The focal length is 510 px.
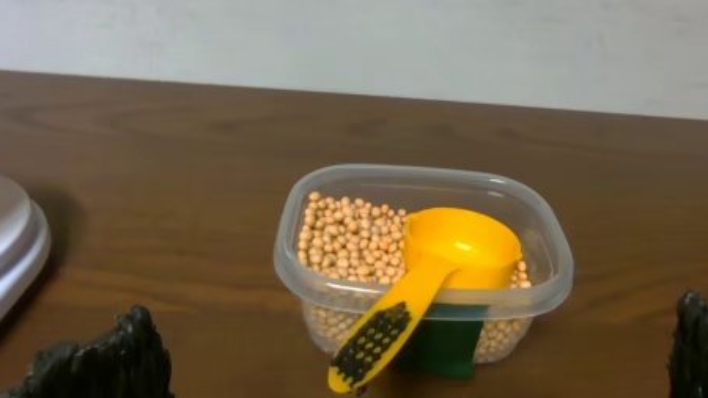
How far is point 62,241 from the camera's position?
0.377 m

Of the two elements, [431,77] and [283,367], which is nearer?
[283,367]

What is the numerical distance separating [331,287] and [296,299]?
9.8cm

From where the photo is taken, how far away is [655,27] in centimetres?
55.6

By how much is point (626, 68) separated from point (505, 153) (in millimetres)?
220

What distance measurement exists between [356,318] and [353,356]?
0.055 metres

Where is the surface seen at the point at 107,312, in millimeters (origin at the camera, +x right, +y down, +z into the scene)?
(-146, 68, 325)

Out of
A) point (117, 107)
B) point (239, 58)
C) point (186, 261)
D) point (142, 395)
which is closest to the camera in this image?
point (142, 395)

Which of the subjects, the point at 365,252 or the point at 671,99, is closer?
the point at 365,252

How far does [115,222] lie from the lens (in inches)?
15.56

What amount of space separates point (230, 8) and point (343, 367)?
0.475 m

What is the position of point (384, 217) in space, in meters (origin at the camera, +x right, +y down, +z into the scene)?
(0.020, 0.012, 0.327)

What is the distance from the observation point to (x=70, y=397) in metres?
0.078

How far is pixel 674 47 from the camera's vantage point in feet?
1.861

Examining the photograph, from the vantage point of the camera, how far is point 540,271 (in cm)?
28.9

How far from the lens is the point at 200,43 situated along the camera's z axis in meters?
0.586

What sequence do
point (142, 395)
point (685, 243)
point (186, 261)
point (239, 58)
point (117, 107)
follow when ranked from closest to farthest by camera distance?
point (142, 395) < point (186, 261) < point (685, 243) < point (117, 107) < point (239, 58)

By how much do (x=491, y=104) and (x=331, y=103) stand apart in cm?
19.8

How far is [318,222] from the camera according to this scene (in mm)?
305

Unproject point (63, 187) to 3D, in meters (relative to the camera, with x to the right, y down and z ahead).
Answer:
(-0.229, -0.009, 0.429)

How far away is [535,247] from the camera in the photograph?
11.78 inches

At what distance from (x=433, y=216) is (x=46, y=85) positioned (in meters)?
0.494

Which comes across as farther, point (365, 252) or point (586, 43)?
point (586, 43)
